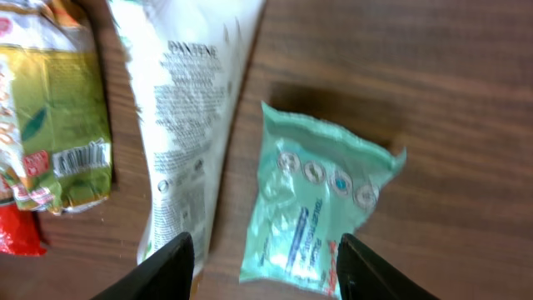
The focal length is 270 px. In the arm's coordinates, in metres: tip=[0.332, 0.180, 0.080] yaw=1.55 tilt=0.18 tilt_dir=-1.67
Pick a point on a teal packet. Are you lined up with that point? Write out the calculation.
Teal packet: at (325, 172)
Where the gripper would land: (282, 174)
Gap right in the image ~ 0.022 m
Gap up in the image ~ 0.002 m
Image right, in the arm's axes = (cos(yaw), sin(yaw)) = (cos(1.55), sin(1.55)) = (0.021, 1.000)
Image up, in the arm's axes = (-sin(yaw), cos(yaw)) = (-1.000, 0.021)
Move = gap right * image right + gap up * image up = 0.022 * (0.021, 1.000) + 0.002 * (-1.000, 0.021) = (-0.002, 0.022) m
Goal = tip + move = (0.332, 0.180) + (-0.002, 0.022) = (0.330, 0.202) m
Distance to move = sqrt((-0.002)**2 + 0.022**2) = 0.022 m
Lined up (within 0.02 m)? 0.022 >= 0.02, so no
